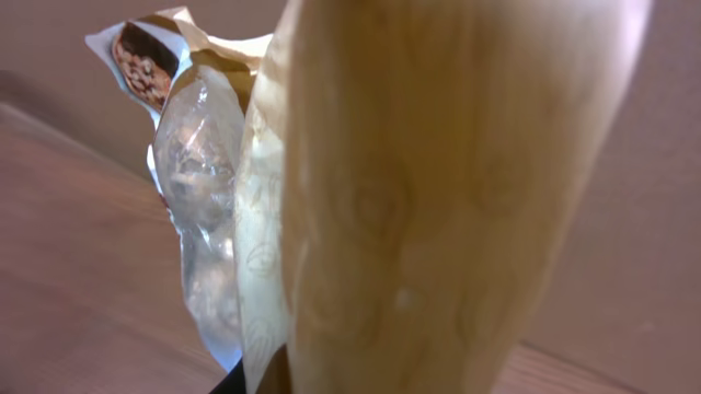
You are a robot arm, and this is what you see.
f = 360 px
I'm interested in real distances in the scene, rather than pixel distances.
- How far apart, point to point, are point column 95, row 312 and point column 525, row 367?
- 483 millimetres
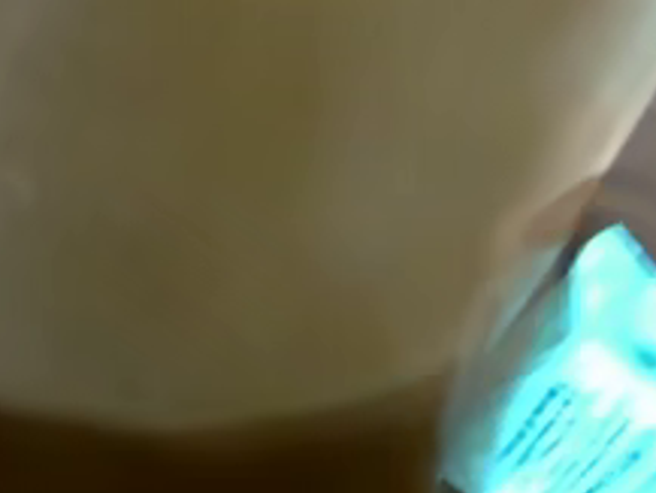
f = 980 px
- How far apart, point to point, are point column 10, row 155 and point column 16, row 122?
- 6 millimetres
